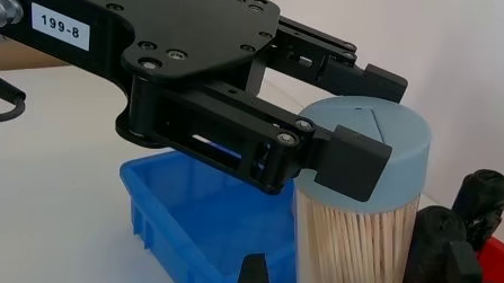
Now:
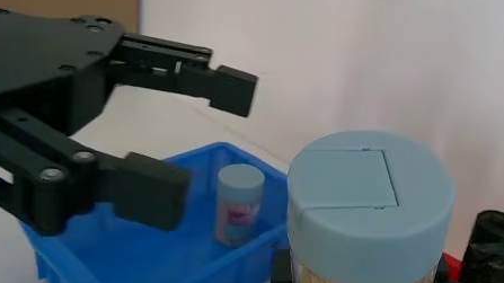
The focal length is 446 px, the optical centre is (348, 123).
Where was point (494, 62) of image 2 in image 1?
out of view
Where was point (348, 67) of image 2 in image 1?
[435, 57]
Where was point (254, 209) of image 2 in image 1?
hidden
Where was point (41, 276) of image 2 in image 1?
[135, 232]
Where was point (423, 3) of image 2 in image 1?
out of view
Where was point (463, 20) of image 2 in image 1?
out of view
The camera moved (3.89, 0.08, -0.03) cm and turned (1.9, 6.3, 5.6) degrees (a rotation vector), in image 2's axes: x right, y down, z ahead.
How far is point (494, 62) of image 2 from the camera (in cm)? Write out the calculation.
In image 1: out of view, so can't triangulate
Depth by eye: about 46.6 cm
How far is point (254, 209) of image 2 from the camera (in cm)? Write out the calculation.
In image 1: hidden, so can't triangulate
Depth by eye: about 47.6 cm
